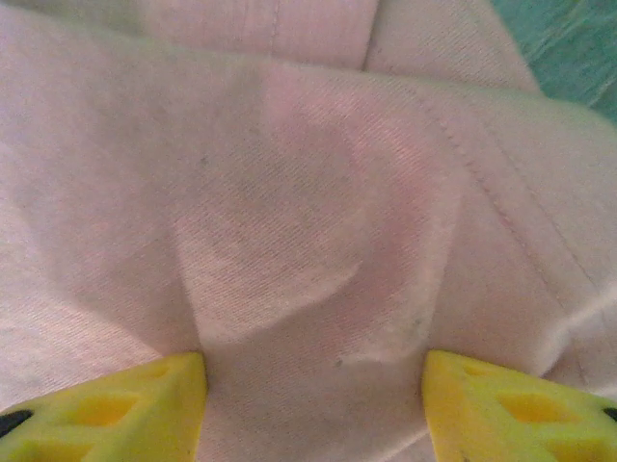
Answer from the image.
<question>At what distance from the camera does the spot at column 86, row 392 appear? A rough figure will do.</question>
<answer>71 millimeters</answer>
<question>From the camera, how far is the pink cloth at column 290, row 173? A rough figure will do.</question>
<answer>86 millimeters</answer>
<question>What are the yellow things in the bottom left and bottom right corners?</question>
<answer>They look like the two fingers of the gripper.</answer>
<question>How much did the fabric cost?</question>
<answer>Can't tell from the photo.</answer>
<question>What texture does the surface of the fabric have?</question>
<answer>It has a fine woven texture with faint diagonal ribbing.</answer>
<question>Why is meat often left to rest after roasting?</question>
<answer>Resting helps the meat keep more of its juices when it is cut.</answer>
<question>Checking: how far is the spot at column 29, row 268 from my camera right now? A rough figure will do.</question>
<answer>99 millimeters</answer>
